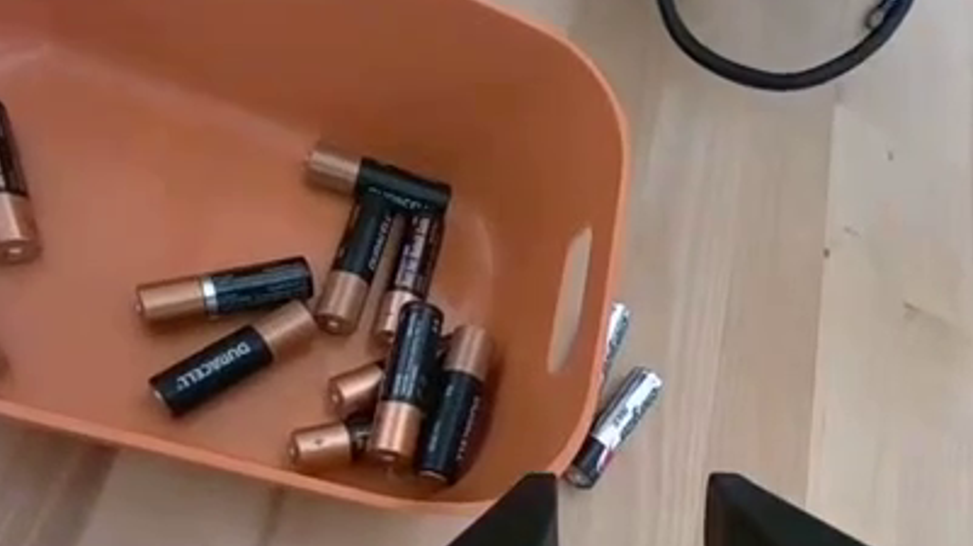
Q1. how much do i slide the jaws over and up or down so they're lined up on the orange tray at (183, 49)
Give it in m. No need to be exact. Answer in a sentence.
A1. Aiming the tool tip at the orange tray without moving forward requires 0.13m to the left and 0.06m up.

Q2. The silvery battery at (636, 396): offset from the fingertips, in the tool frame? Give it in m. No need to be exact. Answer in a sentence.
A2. In the gripper's own frame, the offset from the fingertips to the silvery battery at (636, 396) is 0.02m to the right, 0.05m down and 0.16m forward.

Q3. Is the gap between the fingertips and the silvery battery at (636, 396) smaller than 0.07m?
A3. Nope

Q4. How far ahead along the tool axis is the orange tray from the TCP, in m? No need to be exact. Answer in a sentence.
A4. Along where the gripper points, the separation between its tips and the orange tray is 0.16m.

